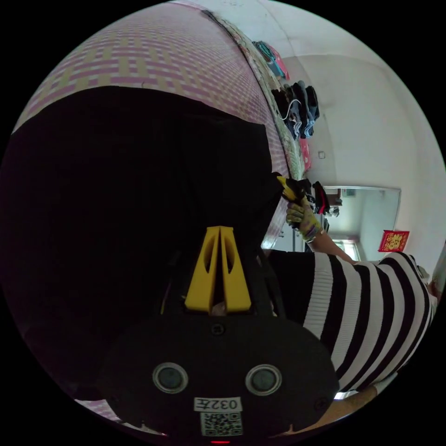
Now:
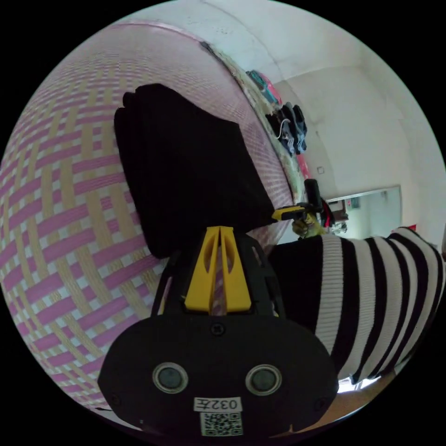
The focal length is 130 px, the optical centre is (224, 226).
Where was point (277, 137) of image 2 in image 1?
[283, 118]
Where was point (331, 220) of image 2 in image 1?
[326, 208]
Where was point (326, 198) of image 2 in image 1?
[323, 184]
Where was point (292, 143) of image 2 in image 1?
[299, 127]
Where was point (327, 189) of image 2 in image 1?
[326, 175]
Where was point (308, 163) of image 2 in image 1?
[310, 146]
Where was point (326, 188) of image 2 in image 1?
[325, 174]
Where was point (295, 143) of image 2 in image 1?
[302, 127]
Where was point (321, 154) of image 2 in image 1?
[325, 139]
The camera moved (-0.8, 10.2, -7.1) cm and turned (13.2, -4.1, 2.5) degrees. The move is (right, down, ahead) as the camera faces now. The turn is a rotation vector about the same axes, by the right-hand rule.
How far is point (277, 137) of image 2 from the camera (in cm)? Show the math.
Same point in image 1: (283, 118)
Lens distortion: too large to triangulate
Depth by eye ~ 63.0 cm
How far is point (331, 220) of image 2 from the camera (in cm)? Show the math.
Same point in image 1: (326, 208)
Lens distortion: too large to triangulate
Depth by eye ~ 133.7 cm
